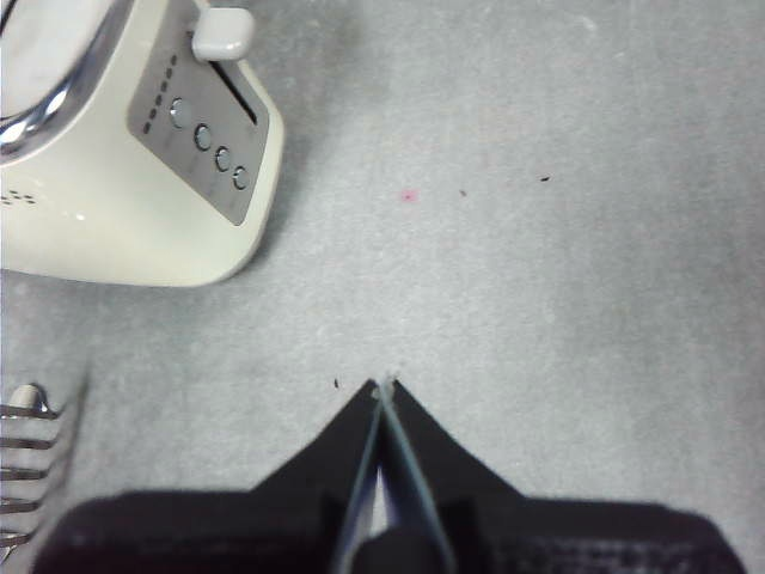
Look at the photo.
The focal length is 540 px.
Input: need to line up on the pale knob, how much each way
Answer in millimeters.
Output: That's 79 mm to the left and 91 mm up.
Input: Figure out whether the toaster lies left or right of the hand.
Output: Hmm, left.
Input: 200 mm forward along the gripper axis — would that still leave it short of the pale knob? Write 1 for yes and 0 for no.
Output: 0
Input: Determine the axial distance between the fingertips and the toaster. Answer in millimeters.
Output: 133 mm more.
